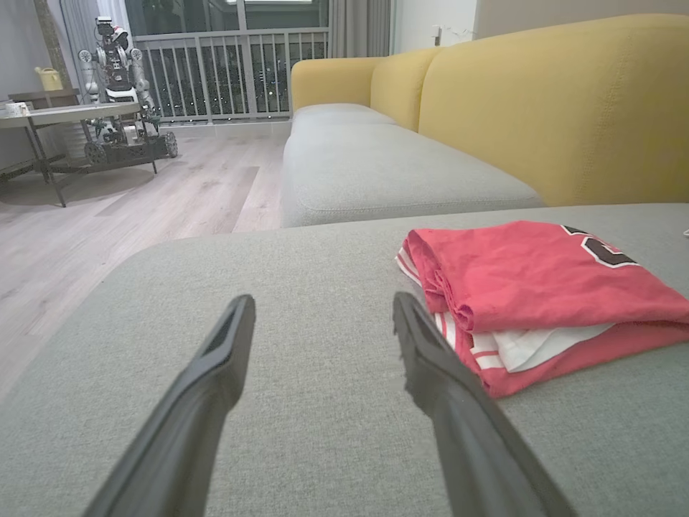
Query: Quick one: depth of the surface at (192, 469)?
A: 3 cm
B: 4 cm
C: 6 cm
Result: C
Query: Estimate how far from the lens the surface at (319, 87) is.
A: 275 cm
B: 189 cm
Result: A
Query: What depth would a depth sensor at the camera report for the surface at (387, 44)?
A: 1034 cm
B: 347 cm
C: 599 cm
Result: B
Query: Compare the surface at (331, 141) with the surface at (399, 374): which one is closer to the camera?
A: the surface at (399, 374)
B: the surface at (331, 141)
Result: A
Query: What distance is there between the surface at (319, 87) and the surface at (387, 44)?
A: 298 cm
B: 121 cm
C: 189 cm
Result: B
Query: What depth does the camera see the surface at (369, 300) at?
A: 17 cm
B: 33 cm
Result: B
